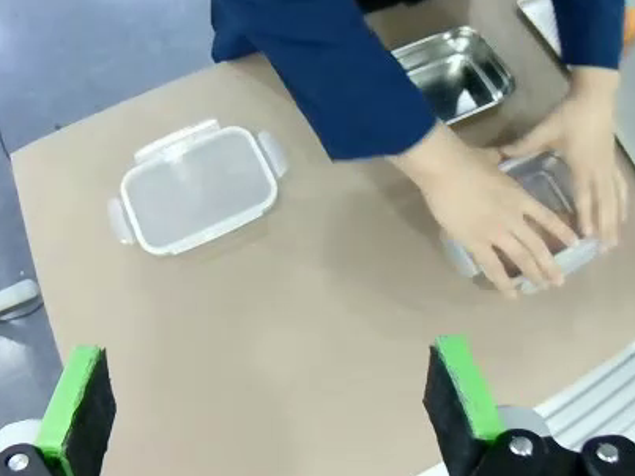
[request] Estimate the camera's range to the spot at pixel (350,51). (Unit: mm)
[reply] 520 mm
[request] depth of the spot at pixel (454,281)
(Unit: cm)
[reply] 67.9 cm
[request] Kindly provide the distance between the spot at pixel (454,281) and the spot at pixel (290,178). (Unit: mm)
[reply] 240 mm
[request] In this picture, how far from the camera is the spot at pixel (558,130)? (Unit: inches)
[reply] 23.5 in
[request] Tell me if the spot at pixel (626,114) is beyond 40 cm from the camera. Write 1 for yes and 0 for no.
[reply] 1
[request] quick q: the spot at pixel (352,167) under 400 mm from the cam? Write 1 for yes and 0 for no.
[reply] 0
